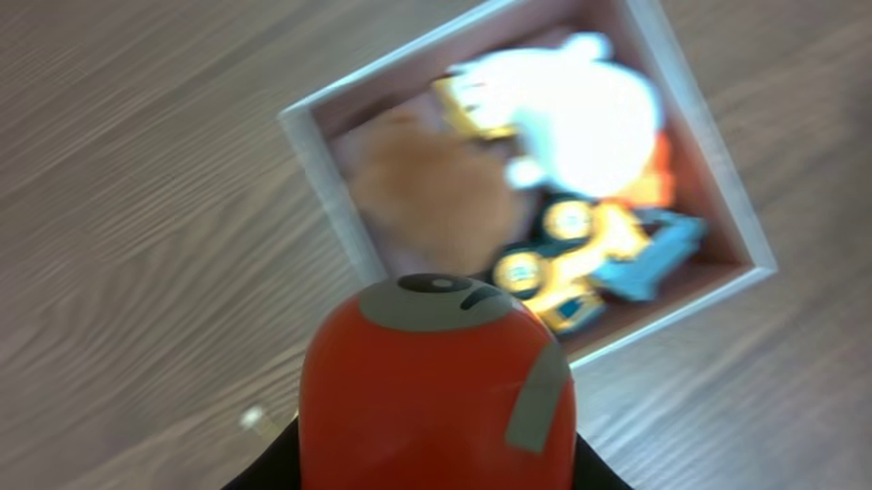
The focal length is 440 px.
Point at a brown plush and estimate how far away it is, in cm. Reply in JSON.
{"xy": [431, 191], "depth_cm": 24.1}
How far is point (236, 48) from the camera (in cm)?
32.0
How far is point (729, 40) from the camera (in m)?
0.314
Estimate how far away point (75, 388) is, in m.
0.335
